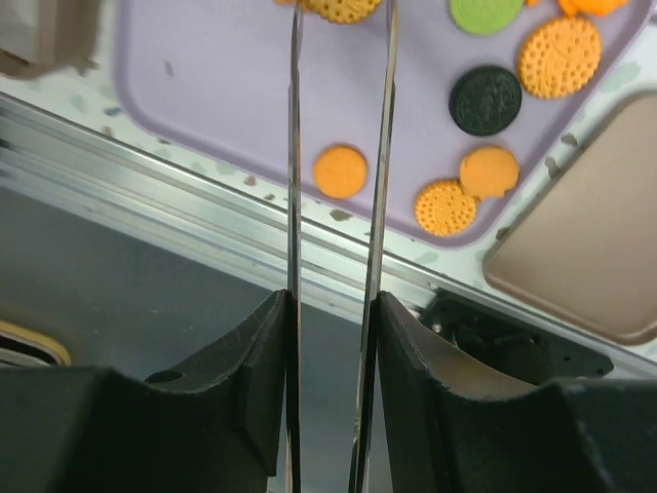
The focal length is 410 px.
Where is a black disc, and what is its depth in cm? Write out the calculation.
Position in the image: (487, 97)
Edges: (450, 101), (520, 101)
Apparent span = 520 - 450 = 70 px
Actual span ≈ 4.5 cm
Depth = focal length · actual span / apparent span = 410 · 4.5 / 70 = 26.4 cm
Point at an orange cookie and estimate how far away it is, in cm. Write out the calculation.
Position in the image: (562, 51)
Edges: (519, 58), (601, 58)
Apparent span = 601 - 519 = 82 px
Actual span ≈ 4.8 cm
Depth = focal length · actual span / apparent span = 410 · 4.8 / 82 = 24.0 cm
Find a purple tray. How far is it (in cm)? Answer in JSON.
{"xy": [201, 67], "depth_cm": 28.4}
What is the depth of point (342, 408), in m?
0.493
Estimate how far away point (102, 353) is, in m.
0.487
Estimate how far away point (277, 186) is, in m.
0.336
